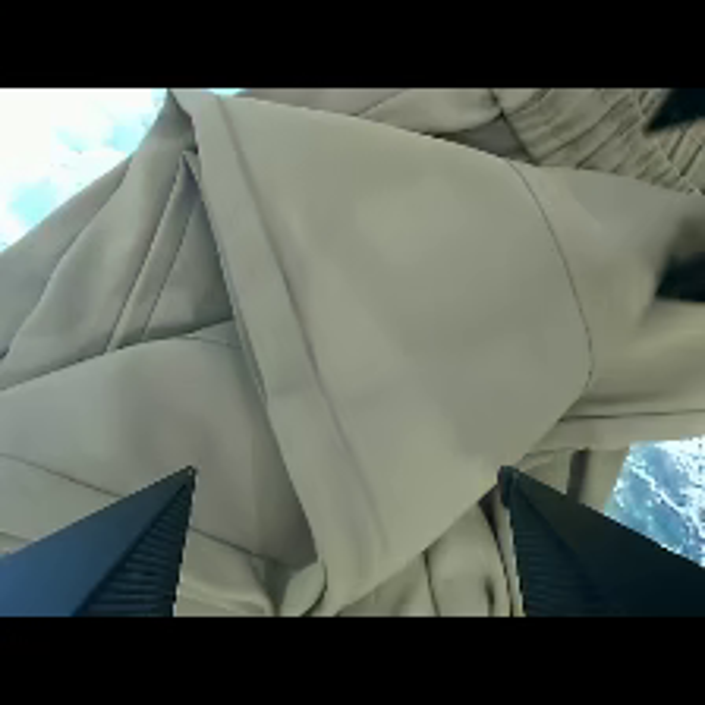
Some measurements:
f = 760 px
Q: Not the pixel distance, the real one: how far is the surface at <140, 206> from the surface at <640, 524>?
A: It comes to 26.0 centimeters.
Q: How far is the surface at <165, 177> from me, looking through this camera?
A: Close to 30.9 centimeters.
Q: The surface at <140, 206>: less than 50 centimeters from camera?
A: yes
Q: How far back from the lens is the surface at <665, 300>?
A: The depth is 31.1 centimeters.
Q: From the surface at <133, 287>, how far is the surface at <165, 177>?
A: roughly 4.8 centimeters
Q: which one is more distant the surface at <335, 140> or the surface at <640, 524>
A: The surface at <640, 524>, by depth.
